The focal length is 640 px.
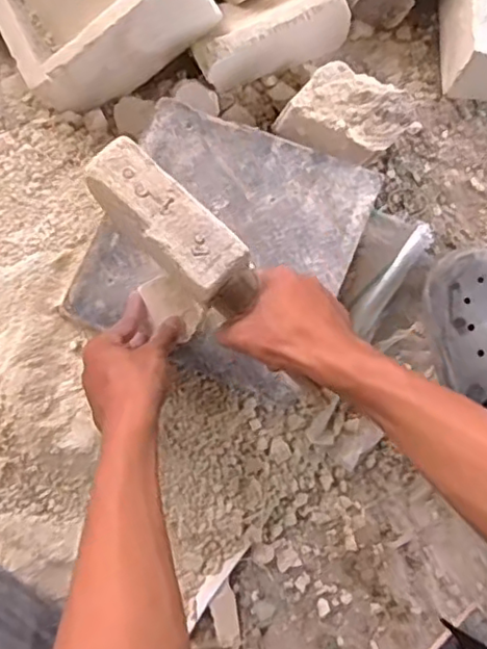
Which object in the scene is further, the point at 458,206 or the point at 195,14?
the point at 458,206

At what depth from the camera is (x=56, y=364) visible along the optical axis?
24.00 inches

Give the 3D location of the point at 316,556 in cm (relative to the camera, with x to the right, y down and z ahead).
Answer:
(7.4, 23.1, 65.6)

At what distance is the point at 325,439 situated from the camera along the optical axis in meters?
0.649

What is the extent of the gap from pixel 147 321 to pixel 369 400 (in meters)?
0.249

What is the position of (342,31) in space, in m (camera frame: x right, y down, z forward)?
(0.111, -0.329, 0.690)

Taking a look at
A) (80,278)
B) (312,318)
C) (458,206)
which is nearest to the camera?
(312,318)

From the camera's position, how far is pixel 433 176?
70.6cm

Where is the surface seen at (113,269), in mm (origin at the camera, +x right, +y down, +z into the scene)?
(-125, -54, 622)

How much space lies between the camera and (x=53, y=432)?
59.8 centimetres

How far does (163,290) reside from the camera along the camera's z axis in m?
0.592

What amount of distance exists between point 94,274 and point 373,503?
358 millimetres

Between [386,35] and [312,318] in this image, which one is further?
[386,35]

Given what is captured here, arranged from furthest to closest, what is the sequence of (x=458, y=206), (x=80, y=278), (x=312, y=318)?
(x=458, y=206) → (x=80, y=278) → (x=312, y=318)

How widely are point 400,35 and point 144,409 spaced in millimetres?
542

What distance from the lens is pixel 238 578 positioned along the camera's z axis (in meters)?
0.645

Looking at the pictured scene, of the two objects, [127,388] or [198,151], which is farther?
[198,151]

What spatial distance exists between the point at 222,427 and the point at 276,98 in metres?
0.368

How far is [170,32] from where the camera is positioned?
646 millimetres

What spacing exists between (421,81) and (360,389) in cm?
46.6

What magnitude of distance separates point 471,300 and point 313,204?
0.179m

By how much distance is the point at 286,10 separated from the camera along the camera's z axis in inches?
25.39

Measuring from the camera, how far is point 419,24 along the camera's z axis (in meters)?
0.726
